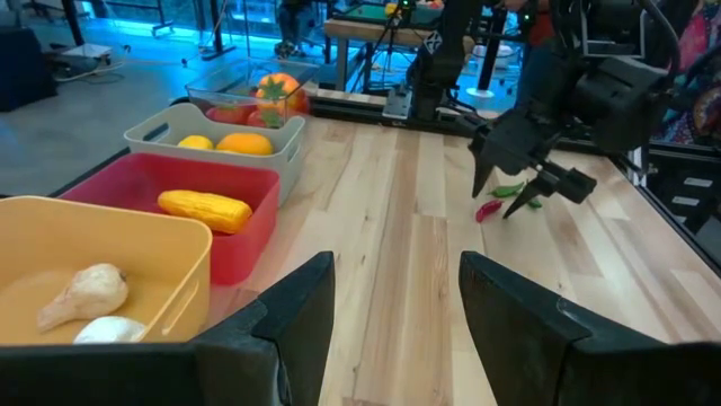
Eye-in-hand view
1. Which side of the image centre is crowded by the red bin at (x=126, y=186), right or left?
Left
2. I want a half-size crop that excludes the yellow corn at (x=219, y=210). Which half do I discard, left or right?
Left
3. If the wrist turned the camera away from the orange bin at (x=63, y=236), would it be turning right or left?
Right
